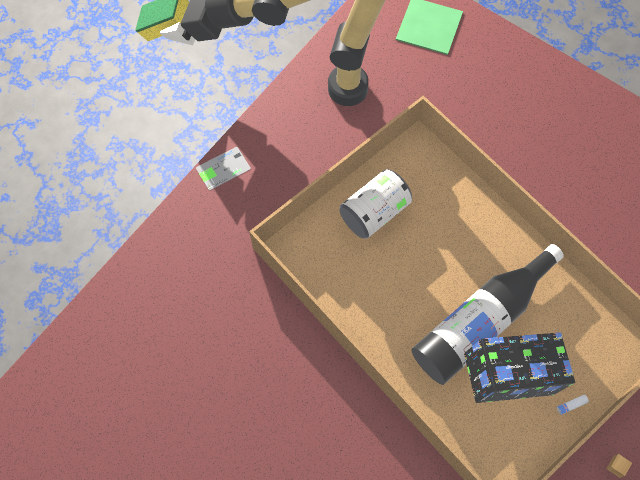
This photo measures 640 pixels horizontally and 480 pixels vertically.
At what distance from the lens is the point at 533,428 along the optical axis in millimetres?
1357

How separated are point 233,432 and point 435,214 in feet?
1.68

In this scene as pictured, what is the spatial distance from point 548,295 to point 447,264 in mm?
177

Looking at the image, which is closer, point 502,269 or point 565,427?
point 565,427

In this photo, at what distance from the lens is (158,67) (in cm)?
261.8

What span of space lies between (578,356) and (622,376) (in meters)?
0.08

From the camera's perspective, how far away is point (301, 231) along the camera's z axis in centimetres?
149.3

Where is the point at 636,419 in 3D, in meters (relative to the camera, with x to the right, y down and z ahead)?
(0.508, 0.288, 1.364)

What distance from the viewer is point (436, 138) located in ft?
5.13

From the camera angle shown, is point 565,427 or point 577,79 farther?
point 577,79

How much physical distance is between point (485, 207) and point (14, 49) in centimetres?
177.0

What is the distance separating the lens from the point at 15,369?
4.606 feet

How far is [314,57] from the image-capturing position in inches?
64.49

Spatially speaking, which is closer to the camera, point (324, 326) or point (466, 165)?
point (324, 326)

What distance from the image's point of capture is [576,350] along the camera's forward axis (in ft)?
4.61

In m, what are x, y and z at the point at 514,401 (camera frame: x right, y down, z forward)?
(0.314, 0.261, 1.374)

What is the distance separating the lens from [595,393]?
137.8cm

